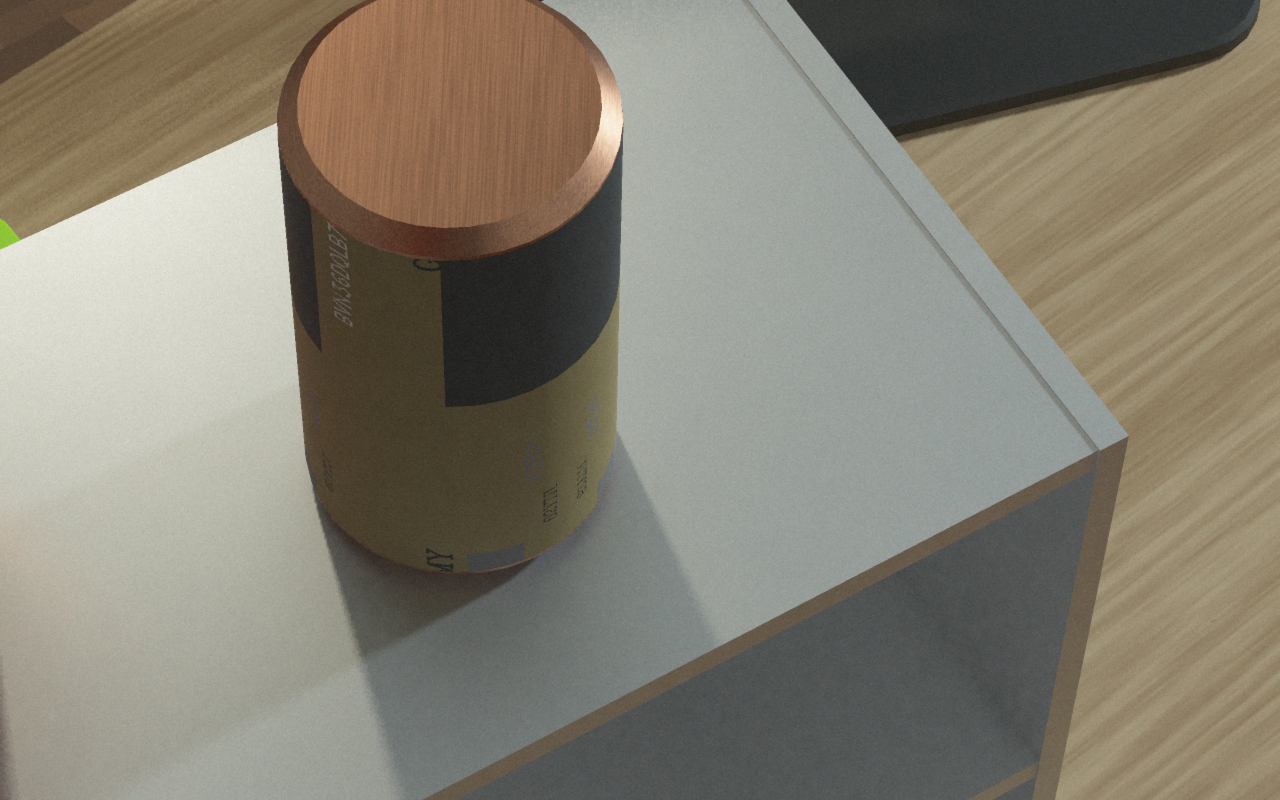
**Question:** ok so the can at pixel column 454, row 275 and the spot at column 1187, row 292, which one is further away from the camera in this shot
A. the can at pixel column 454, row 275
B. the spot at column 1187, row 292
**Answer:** B

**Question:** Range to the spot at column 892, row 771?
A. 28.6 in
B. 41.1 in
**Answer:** B

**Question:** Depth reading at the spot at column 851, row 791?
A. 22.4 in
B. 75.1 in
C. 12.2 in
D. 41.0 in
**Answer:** D

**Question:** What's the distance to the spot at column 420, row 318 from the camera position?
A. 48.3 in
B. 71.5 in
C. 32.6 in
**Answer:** C

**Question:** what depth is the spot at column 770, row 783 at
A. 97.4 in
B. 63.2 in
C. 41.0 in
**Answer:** C

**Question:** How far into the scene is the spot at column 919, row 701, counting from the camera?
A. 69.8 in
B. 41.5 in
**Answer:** B

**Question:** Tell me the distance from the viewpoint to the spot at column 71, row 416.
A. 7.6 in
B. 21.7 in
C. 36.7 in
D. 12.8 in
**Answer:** C

